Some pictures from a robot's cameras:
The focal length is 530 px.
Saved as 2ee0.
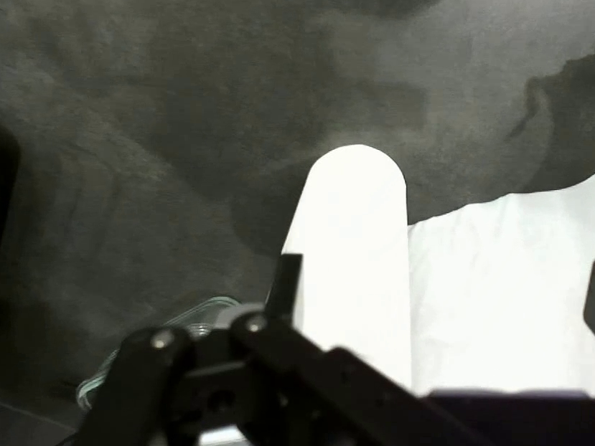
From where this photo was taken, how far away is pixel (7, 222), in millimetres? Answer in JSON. {"value_mm": 462}
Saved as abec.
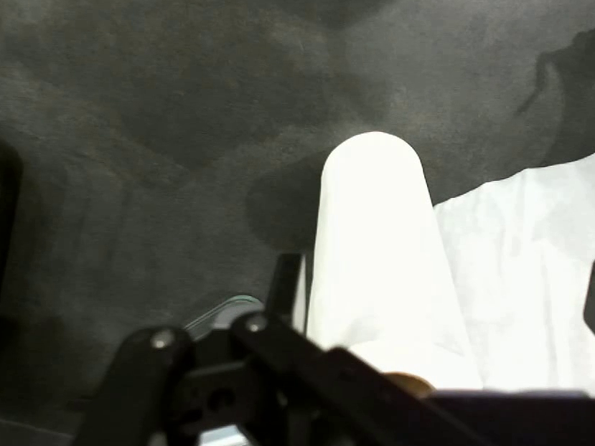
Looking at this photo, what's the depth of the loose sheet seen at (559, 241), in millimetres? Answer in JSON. {"value_mm": 368}
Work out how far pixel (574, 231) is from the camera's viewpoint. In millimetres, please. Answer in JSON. {"value_mm": 365}
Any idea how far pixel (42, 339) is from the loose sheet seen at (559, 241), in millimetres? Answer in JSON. {"value_mm": 447}
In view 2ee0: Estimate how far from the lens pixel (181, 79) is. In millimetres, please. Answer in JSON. {"value_mm": 376}
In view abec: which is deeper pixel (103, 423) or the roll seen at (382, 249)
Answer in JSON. {"value": "roll seen at (382, 249)"}
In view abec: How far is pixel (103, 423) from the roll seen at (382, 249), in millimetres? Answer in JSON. {"value_mm": 171}
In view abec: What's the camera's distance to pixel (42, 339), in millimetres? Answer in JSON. {"value_mm": 498}
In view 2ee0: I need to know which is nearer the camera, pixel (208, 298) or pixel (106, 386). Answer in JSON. {"value": "pixel (106, 386)"}
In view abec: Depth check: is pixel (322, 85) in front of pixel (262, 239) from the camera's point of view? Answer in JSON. {"value": true}
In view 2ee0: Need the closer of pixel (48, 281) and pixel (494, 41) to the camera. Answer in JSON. {"value": "pixel (494, 41)"}
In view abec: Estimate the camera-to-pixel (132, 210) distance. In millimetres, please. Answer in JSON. {"value_mm": 423}
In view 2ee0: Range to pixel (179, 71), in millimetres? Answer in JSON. {"value_mm": 374}
